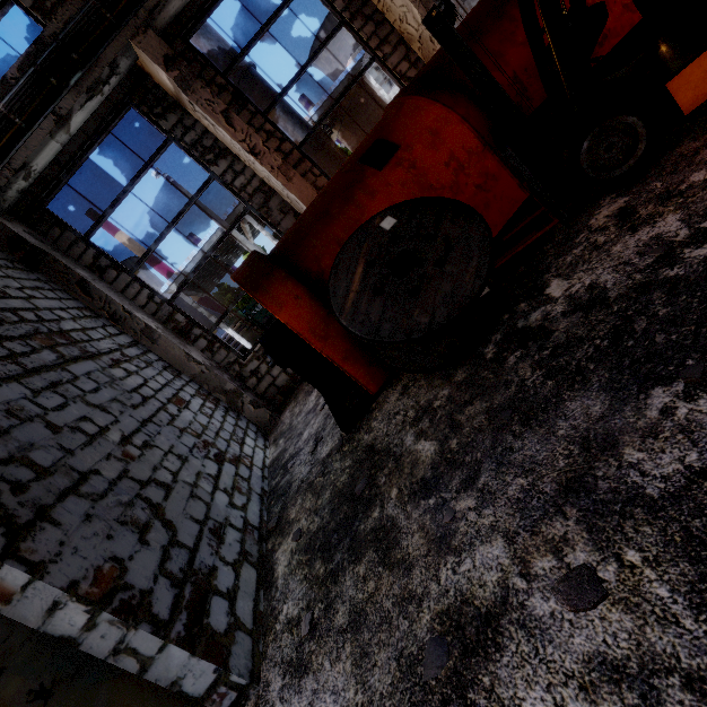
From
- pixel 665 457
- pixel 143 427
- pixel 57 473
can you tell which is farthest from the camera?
pixel 143 427

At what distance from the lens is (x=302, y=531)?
3817 mm

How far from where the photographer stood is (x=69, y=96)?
248 inches

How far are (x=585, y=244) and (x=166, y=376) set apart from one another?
6664mm

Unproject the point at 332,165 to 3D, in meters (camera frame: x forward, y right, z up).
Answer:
(9.30, -0.54, 4.83)

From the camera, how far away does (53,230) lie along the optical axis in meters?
7.34

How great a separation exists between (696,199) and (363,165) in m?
3.29

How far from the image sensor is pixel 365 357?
427 cm

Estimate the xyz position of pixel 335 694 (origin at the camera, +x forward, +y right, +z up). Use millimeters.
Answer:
(2172, -106, -2050)

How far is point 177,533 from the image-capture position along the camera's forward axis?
11.4 ft

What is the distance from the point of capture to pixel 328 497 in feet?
12.7

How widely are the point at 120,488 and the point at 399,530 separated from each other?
2684 mm

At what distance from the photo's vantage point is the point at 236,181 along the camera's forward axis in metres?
7.95

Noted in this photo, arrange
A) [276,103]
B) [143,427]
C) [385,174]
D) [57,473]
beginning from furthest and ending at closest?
1. [276,103]
2. [143,427]
3. [385,174]
4. [57,473]

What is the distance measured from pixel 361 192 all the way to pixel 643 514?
4.05 meters

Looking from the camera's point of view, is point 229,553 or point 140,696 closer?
point 140,696

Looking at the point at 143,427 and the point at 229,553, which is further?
the point at 143,427

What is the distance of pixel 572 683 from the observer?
52.1 inches

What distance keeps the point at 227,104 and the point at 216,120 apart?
107cm

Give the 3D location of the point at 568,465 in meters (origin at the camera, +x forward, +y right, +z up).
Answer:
(1.91, 1.13, -0.59)

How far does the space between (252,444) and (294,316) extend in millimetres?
3655

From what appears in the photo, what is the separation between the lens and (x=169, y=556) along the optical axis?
10.4ft
